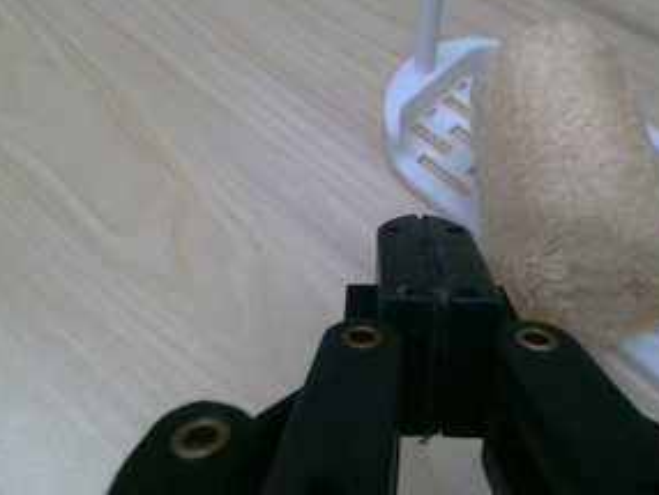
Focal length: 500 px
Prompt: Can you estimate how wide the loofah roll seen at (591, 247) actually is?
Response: 4.4cm.

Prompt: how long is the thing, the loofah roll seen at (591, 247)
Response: 8.6cm.

